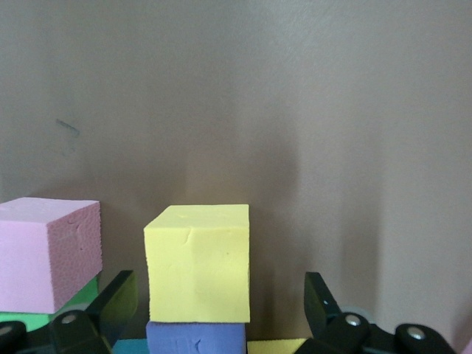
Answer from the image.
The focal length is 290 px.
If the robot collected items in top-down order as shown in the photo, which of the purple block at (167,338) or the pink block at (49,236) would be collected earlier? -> the pink block
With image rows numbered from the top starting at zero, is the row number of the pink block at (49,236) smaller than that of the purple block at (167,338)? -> yes
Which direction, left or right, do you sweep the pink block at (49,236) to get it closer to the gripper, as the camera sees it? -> right
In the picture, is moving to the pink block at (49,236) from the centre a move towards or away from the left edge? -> towards
